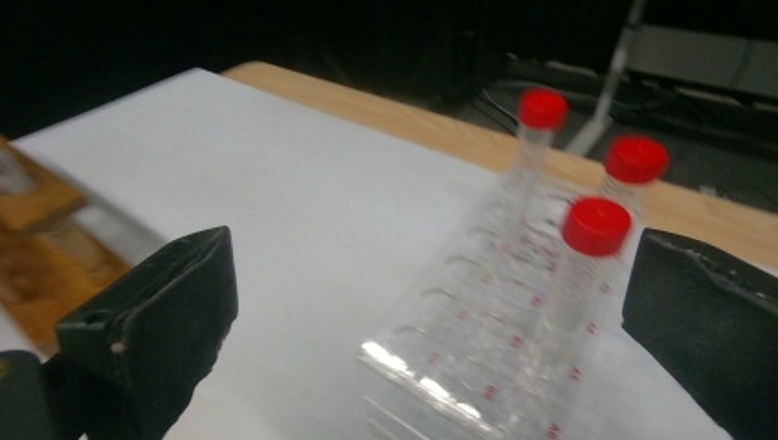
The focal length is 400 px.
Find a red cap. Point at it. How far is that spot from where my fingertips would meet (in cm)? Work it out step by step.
Where the fingertips would meet: pixel (419, 242), depth ≈ 11.2 cm
Red cap: pixel (599, 222), depth ≈ 13.1 cm
Forward = object depth − fingertip depth = 13.1 − 11.2 = 1.9 cm
Right of the fingertips ≈ 6.0 cm
Down from the fingertips ≈ -0.5 cm
Total distance = √(forward² + right² + down²) = √(1.9² + 6.0² + (-0.5)²) = 6.3 cm
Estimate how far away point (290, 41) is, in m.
1.514
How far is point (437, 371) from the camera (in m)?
0.156
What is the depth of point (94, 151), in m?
0.424
